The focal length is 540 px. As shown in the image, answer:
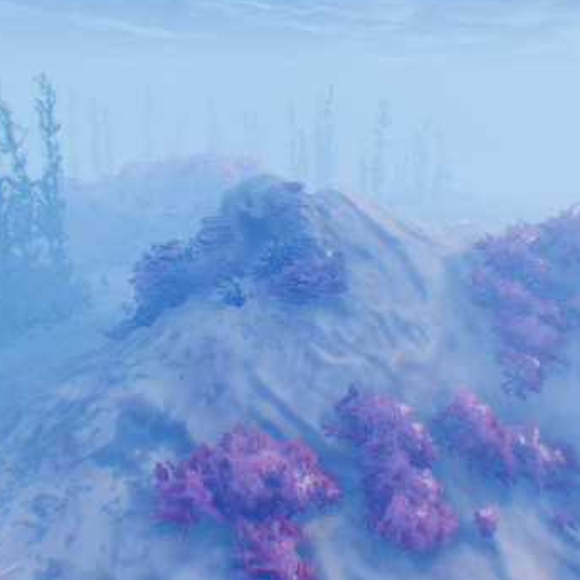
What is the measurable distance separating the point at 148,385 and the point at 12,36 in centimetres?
4388

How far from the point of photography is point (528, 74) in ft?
227

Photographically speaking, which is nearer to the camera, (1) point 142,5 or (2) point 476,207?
(1) point 142,5

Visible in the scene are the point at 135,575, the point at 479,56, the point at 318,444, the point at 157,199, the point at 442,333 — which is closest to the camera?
the point at 135,575

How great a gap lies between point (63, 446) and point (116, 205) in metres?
17.4

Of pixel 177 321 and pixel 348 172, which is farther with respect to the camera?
pixel 348 172

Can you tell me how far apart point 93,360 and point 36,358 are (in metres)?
3.07

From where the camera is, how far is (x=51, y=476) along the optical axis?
9657 mm

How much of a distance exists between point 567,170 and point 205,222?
70413 millimetres

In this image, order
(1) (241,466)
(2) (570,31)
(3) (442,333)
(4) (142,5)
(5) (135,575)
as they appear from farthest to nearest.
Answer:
(2) (570,31)
(4) (142,5)
(3) (442,333)
(1) (241,466)
(5) (135,575)

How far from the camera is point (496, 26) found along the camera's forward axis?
3458 cm

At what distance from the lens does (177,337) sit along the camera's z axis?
38.0ft

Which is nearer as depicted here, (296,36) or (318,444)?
(318,444)

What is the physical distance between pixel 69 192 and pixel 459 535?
2416cm

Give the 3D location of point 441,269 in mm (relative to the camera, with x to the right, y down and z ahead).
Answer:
(3661, -516, 12709)

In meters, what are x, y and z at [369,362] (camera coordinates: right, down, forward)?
(1.62, 1.42, 10.93)

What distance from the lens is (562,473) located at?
9.92m

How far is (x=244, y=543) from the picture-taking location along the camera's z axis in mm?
7952

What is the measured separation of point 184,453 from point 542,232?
1037 cm

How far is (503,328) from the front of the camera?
11.7m

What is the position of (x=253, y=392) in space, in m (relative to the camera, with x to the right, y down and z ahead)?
(-0.66, 1.89, 10.40)

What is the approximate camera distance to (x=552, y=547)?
29.1 feet

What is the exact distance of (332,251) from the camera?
500 inches
